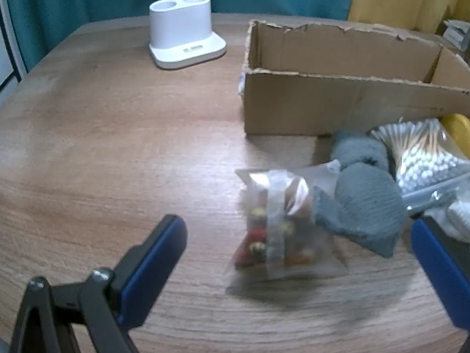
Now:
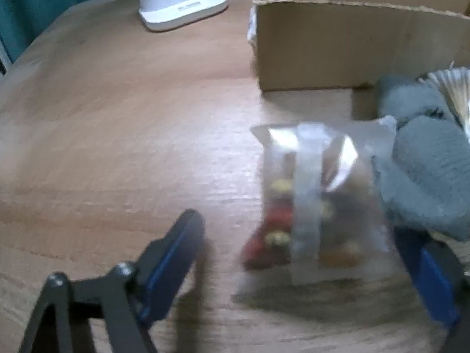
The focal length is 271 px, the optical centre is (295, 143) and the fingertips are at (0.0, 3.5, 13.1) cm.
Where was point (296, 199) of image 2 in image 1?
[268, 220]
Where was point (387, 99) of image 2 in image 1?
[337, 148]
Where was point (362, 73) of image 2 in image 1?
[323, 126]
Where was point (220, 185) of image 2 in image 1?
[208, 203]
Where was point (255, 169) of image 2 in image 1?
[238, 196]
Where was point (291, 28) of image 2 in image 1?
[270, 92]
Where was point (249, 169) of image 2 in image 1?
[230, 192]
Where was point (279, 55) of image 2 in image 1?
[260, 110]
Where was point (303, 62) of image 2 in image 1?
[277, 116]
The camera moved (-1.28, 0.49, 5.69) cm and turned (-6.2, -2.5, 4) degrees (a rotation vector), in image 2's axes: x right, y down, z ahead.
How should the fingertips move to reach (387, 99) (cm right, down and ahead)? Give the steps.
Same point in image 1: (337, 148)
Lens distortion: too large to triangulate
Estimated depth ≈ 14.9 cm
Right of the camera ≈ 5.3 cm
Down from the camera ≈ -2.5 cm
Offset = (right, down, depth) - fingertips = (5.3, -2.5, 14.9) - (0.0, 3.5, 13.1) = (5.3, -6.0, 1.8) cm
If I closed now, would that point be between the fingertips? no
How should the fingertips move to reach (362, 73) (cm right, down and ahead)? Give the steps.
Same point in image 1: (323, 126)
Lens distortion: too large to triangulate
Estimated depth ≈ 18.1 cm
Right of the camera ≈ 4.7 cm
Down from the camera ≈ -4.9 cm
Offset = (right, down, depth) - fingertips = (4.7, -4.9, 18.1) - (0.0, 3.5, 13.1) = (4.7, -8.4, 5.0) cm
If I closed now, would that point be between the fingertips? no
